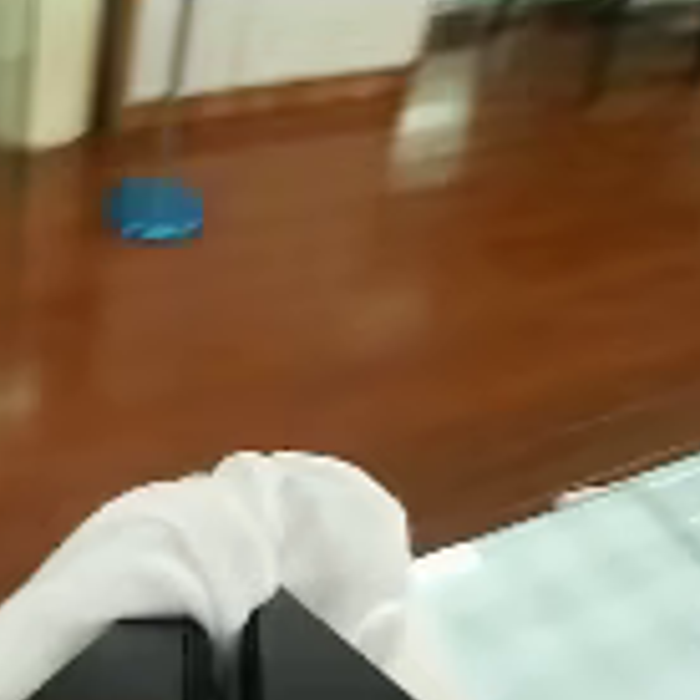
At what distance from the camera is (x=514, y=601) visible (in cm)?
99.6

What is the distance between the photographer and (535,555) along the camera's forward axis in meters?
1.043

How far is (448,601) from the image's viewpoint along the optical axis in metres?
0.983

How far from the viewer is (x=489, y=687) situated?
91.8 centimetres

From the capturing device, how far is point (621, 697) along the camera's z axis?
3.062 feet

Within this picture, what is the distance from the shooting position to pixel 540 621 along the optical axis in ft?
3.226

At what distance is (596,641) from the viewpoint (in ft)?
3.203

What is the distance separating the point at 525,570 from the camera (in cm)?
102.7

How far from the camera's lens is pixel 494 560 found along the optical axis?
1029 millimetres
